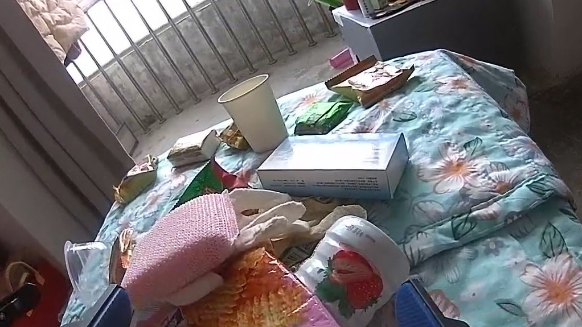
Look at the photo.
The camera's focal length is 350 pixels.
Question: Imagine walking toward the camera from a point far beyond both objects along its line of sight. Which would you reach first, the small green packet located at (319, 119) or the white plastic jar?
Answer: the small green packet

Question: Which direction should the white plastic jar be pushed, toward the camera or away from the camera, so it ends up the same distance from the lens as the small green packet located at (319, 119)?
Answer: away from the camera

